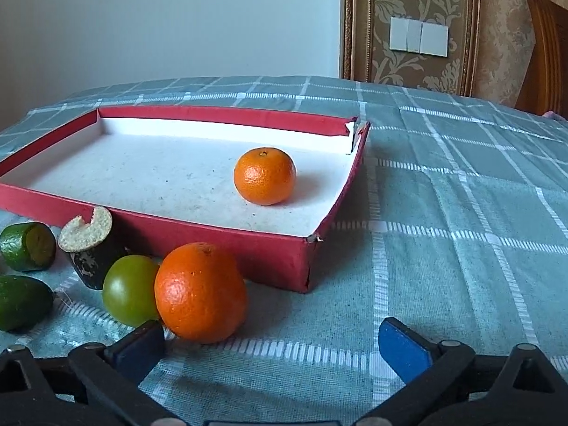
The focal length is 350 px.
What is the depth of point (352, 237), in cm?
21.8
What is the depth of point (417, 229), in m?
0.224
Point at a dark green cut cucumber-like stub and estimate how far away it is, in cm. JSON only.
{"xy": [27, 244], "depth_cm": 18.0}
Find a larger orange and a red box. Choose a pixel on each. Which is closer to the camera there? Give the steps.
Larger orange: pixel (199, 287), depth ≈ 13.6 cm
Red box: pixel (139, 162), depth ≈ 31.1 cm
Comparison: 13.6 < 31.1
Answer: larger orange
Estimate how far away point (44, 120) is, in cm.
50.6
